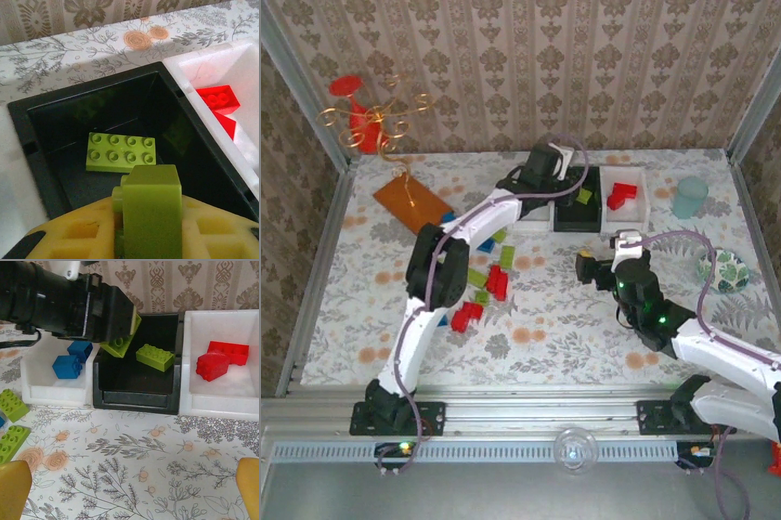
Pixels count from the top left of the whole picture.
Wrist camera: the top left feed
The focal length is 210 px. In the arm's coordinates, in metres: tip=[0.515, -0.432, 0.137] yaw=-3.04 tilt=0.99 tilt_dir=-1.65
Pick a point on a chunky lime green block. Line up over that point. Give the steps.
Chunky lime green block: pixel (150, 213)
Spot straight below the gripper: (147, 206)
Offset right in the image: about -0.007 m
Offset up in the image: about -0.007 m
Image right, in the arm's axes = (cos(yaw), sin(yaw)) = (cos(-3.04), sin(-3.04)) = (-0.995, -0.101)
Image up, in the arm's axes = (-sin(yaw), cos(yaw)) = (0.101, -0.995)
Move = offset right * image right + offset up * image up = -0.007 * (-0.995, -0.101) + (-0.007) * (0.101, -0.995) = (0.006, 0.008) m
New position = tip + move = (0.515, -0.432) + (0.006, 0.008) = (0.521, -0.424) m
Length of the move = sqrt(0.006^2 + 0.008^2) = 0.010 m
Lined up before moving (within 0.02 m)? 0.010 < 0.02, so yes
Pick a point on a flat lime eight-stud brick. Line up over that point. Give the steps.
Flat lime eight-stud brick: pixel (121, 152)
Spot straight below the gripper: (147, 206)
Offset right in the image: about -0.002 m
Offset up in the image: about 0.060 m
Image right, in the arm's axes = (cos(yaw), sin(yaw)) = (cos(-3.04), sin(-3.04)) = (-0.995, -0.101)
Image up, in the arm's axes = (-sin(yaw), cos(yaw)) = (0.101, -0.995)
Move = offset right * image right + offset up * image up = -0.002 * (-0.995, -0.101) + 0.060 * (0.101, -0.995) = (0.008, -0.059) m
New position = tip + move = (0.515, -0.432) + (0.008, -0.059) = (0.523, -0.491) m
Length of the move = sqrt(0.008^2 + (-0.059)^2) = 0.060 m
Lined up before moving (within 0.02 m)? 0.060 >= 0.02, so no
